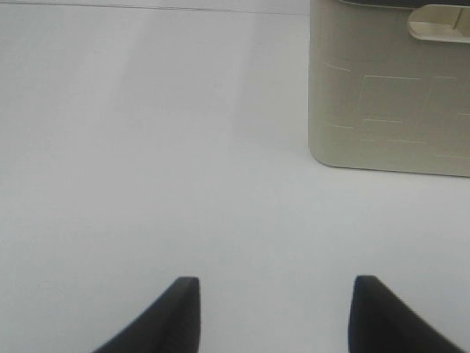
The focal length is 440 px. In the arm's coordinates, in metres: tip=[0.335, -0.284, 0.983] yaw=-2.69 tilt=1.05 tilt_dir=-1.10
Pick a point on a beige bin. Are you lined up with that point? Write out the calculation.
Beige bin: pixel (424, 97)
Spot straight below the gripper: below the image
Gap right in the image ≈ 0.122 m
Gap up in the image ≈ 0.231 m
Image right, in the arm's axes = (cos(yaw), sin(yaw)) = (cos(-2.69), sin(-2.69)) = (-0.900, -0.436)
Image up, in the arm's axes = (-sin(yaw), cos(yaw)) = (0.436, -0.900)
Move = gap right × image right + gap up × image up = 0.122 × (-0.900, -0.436) + 0.231 × (0.436, -0.900) = (-0.009, -0.261) m
Target = tip + move = (0.335, -0.284) + (-0.009, -0.261) = (0.326, -0.545) m
Length of the move = √((-0.009)² + (-0.261)²) = 0.261 m
Lined up (within 0.02 m)? 0.261 ≥ 0.02, so no
